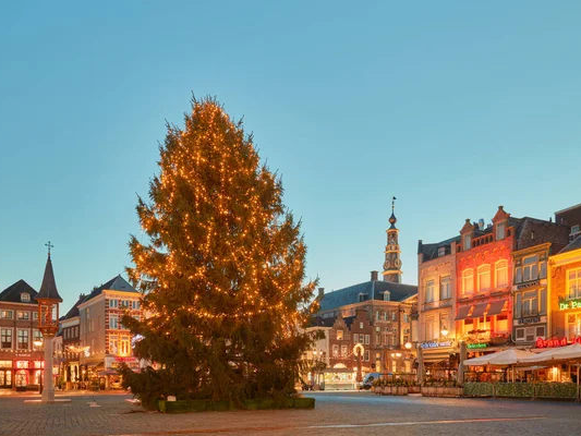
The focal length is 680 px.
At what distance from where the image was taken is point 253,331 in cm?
2512

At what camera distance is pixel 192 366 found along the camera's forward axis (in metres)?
24.6

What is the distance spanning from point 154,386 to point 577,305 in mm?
29843

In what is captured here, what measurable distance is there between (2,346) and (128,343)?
42.3 ft

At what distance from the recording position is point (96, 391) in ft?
203

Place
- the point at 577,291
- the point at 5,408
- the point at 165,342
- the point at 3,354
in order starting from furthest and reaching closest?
the point at 3,354, the point at 577,291, the point at 5,408, the point at 165,342

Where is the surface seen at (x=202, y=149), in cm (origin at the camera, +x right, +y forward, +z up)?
(-342, 2637, 264)

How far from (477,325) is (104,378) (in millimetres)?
38062

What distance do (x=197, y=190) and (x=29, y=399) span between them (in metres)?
23.3

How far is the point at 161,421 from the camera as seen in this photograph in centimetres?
2064

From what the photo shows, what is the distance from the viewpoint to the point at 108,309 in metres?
73.0

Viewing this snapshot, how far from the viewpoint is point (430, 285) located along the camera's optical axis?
61.1m

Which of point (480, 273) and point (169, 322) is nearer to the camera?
point (169, 322)

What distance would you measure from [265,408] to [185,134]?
433 inches

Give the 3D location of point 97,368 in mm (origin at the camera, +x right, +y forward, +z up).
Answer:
(-20583, 72414, -16103)

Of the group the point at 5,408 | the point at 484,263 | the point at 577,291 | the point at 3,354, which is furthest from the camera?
the point at 3,354

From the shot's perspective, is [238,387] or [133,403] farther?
[133,403]

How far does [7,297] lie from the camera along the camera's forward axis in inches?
2714

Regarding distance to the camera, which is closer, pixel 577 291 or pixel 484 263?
pixel 577 291

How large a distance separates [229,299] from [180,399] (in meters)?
4.10

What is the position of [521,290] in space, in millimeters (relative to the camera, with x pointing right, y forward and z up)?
(16632, 49500, -5219)

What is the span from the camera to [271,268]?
26038 millimetres

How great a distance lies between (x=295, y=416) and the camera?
21.9 m
